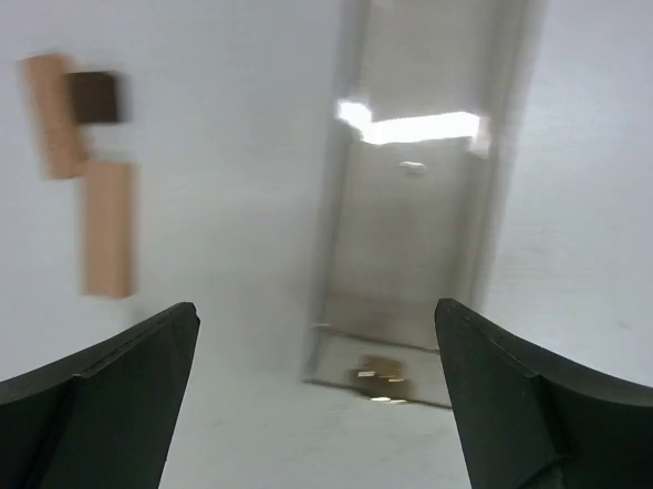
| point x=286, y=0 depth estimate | 0.253 metres |
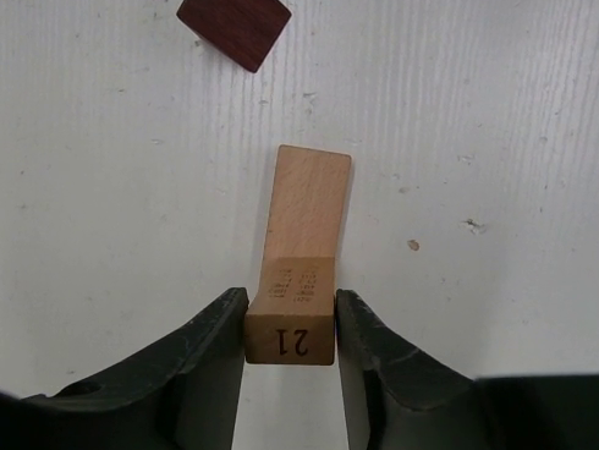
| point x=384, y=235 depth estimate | 0.210 metres |
